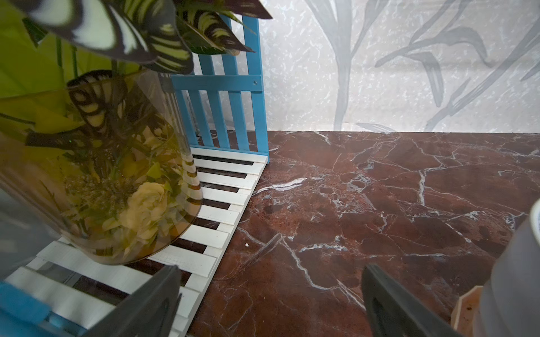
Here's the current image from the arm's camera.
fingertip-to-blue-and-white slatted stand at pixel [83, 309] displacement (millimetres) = 168 to the left / 97 down / 36 forward
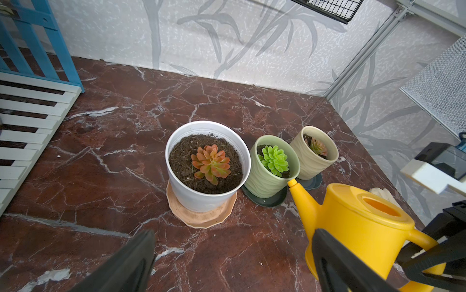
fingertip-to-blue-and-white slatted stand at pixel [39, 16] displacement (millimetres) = 310 to the left / 143 up / 260 forward
